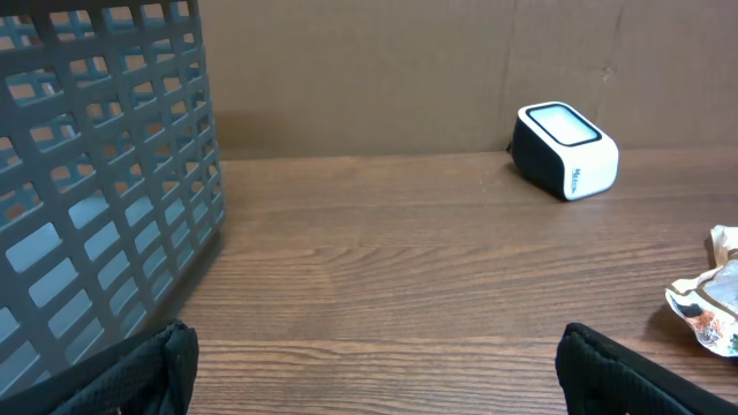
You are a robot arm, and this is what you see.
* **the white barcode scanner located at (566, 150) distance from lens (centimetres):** 45
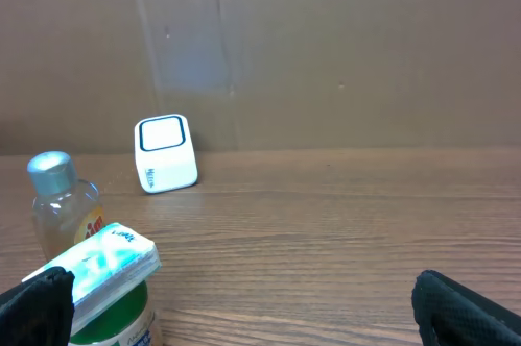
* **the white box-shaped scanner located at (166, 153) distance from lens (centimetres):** 52
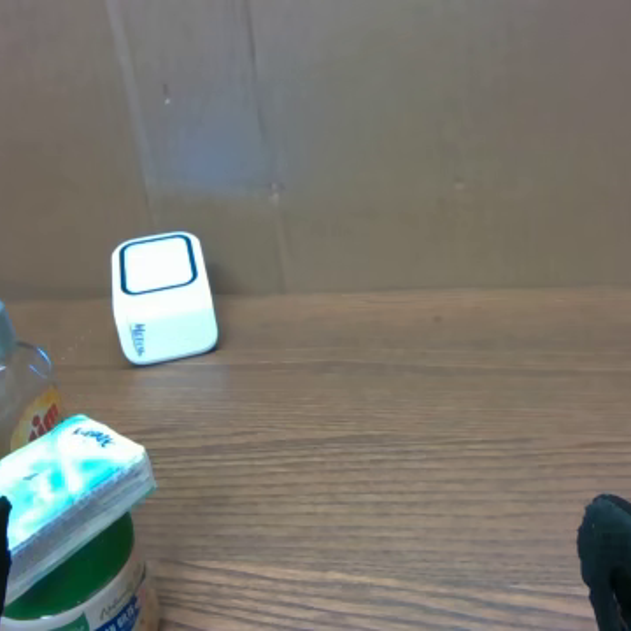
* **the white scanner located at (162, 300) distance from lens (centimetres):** 52
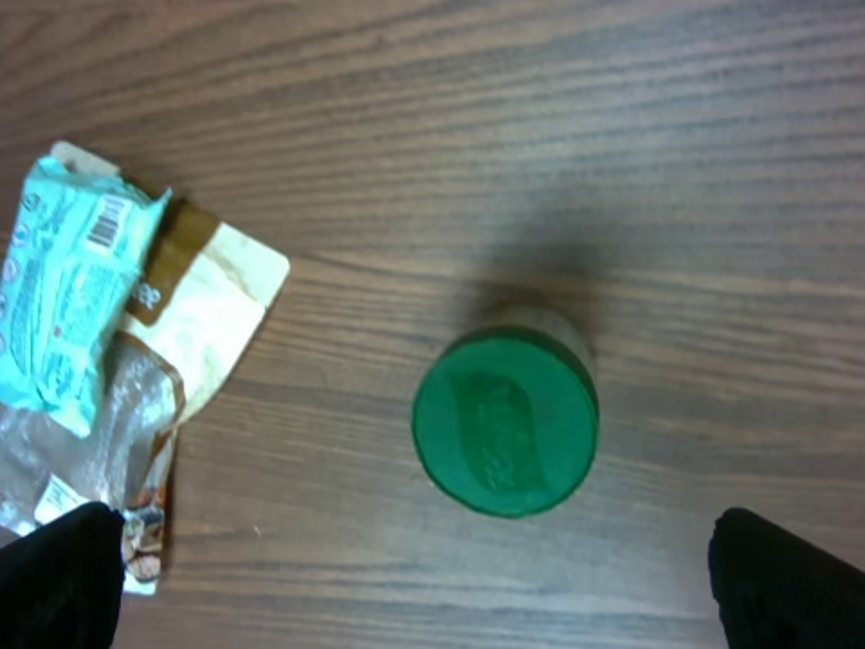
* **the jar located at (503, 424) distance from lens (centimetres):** 20
